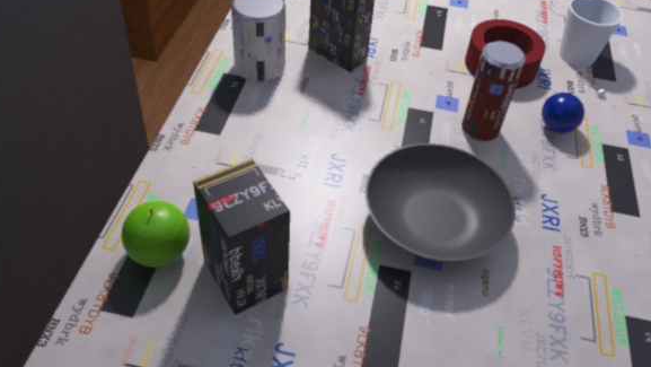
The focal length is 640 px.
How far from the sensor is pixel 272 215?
0.587 m

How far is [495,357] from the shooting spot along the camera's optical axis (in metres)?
0.654

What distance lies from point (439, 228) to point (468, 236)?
0.115 ft

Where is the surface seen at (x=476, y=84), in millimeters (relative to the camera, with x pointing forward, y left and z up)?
(803, -193, 127)

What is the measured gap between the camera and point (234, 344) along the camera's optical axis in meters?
0.648

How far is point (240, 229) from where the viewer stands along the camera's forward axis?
575mm

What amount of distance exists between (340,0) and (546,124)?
33.2 cm

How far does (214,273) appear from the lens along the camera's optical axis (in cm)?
68.1

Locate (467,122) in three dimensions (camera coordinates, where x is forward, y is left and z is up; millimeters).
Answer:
(848, -191, 82)

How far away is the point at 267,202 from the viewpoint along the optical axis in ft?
1.957

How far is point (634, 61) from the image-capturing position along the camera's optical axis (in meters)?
1.001

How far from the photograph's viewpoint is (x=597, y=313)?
2.275 feet

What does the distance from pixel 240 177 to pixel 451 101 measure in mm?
412

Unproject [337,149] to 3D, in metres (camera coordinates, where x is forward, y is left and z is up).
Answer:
(0.833, -0.016, 0.045)

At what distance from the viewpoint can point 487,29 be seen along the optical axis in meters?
0.954
